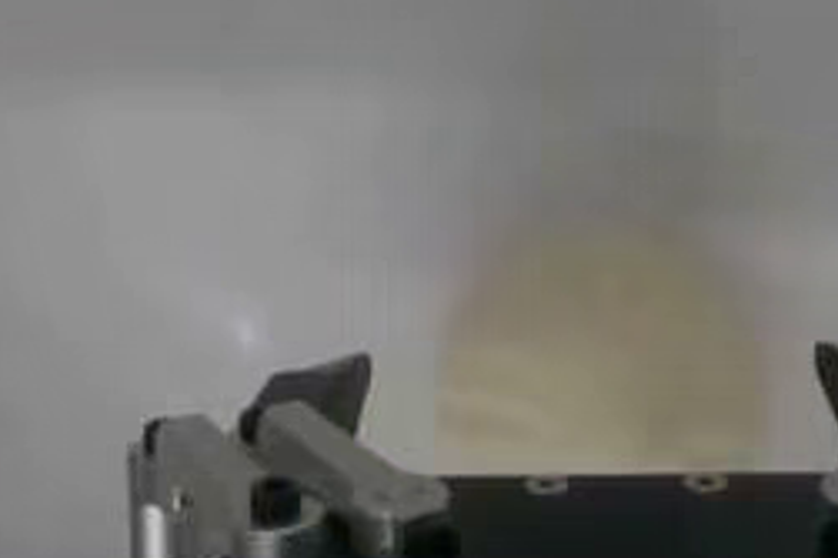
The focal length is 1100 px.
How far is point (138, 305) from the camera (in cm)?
25.5
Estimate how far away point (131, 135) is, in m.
0.252
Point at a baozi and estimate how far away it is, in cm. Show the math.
Position in the image: (602, 349)
Edge pixels: (445, 349), (759, 349)
Span in pixels = 759 − 445 = 314 px
True span ≈ 7.8 cm
Distance from the camera = focal length × true span / span in pixels = 1100 × 7.8 / 314 = 27.3 cm
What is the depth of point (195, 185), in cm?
25.4
